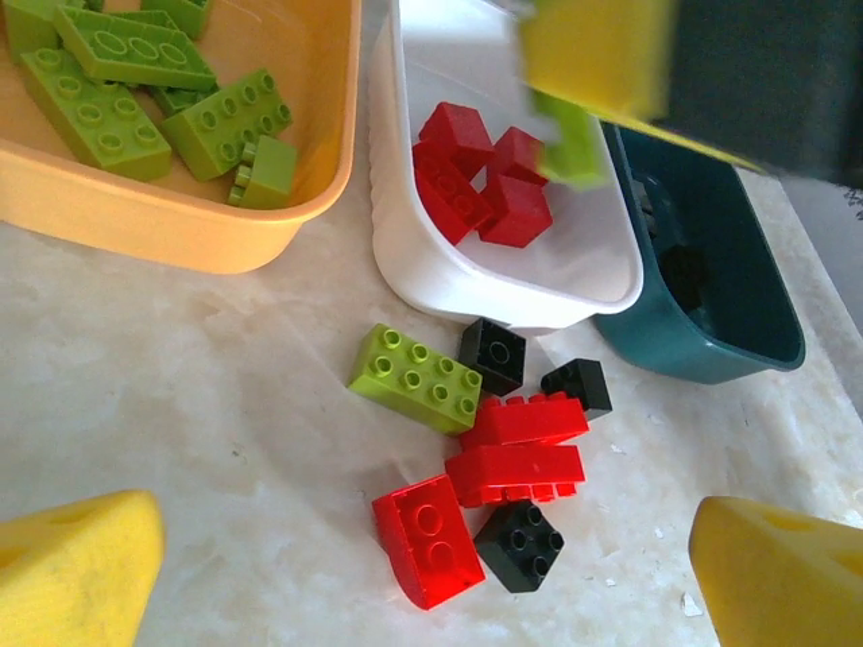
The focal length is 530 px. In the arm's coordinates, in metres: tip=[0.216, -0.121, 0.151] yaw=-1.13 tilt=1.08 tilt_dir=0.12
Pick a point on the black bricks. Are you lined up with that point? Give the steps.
Black bricks: at (681, 276)
Going straight down, the gripper lands at: (235, 584)
Error right in the image ≈ 0.317 m
Error up in the image ≈ 0.245 m
Image right, in the arm's axes = (cos(yaw), sin(yaw)) = (cos(-1.13), sin(-1.13)) = (0.427, -0.904)
Image up, in the arm's axes = (-sin(yaw), cos(yaw)) = (0.904, 0.427)
Move = error right × image right + error up × image up = 0.317 × (0.427, -0.904) + 0.245 × (0.904, 0.427) = (0.357, -0.182) m
New position = tip + move = (0.216, -0.121) + (0.357, -0.182) = (0.573, -0.303) m
Length of the move = √(0.357² + (-0.182)²) = 0.401 m
Lined up (within 0.02 m)? 0.401 ≥ 0.02, so no
